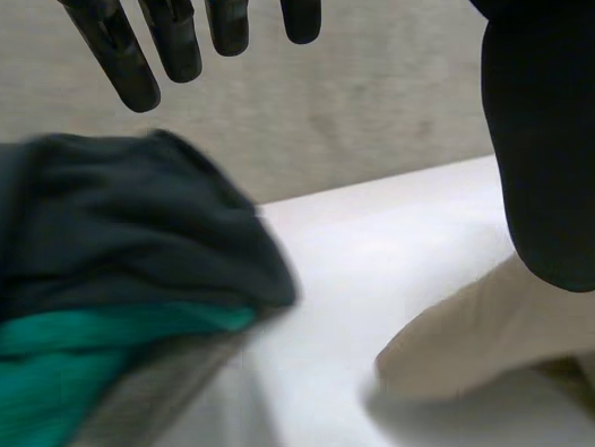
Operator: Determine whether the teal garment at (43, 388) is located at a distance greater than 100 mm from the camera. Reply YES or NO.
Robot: YES
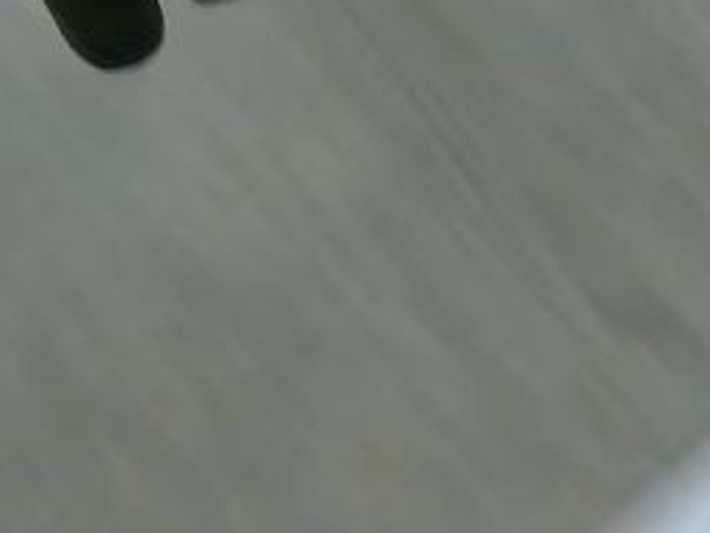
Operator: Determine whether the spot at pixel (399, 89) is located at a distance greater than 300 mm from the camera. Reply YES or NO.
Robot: YES
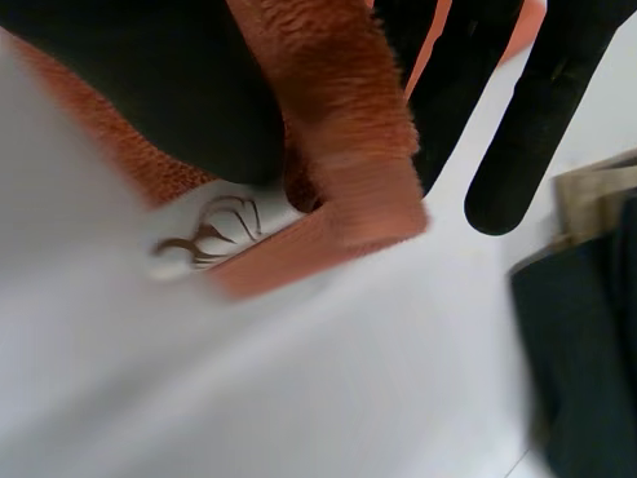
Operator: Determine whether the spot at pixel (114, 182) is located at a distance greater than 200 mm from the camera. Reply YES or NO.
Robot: NO
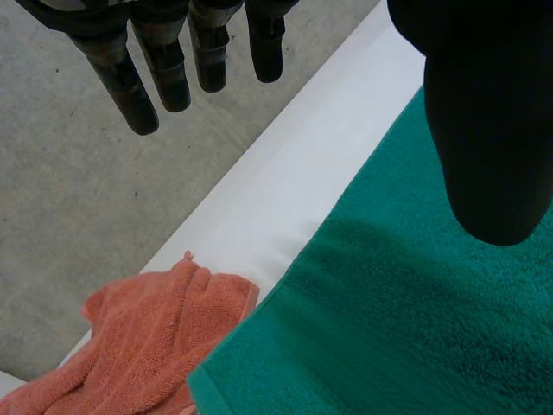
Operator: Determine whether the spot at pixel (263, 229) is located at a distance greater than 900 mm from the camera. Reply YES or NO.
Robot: NO
